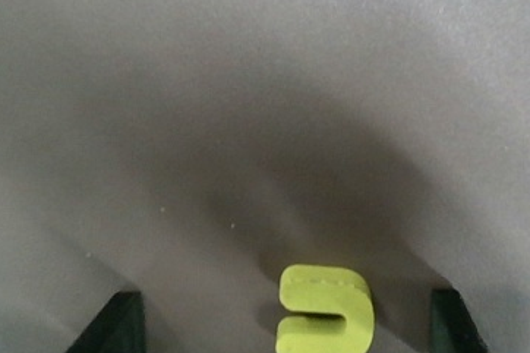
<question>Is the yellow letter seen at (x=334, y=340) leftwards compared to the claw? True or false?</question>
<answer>False.</answer>
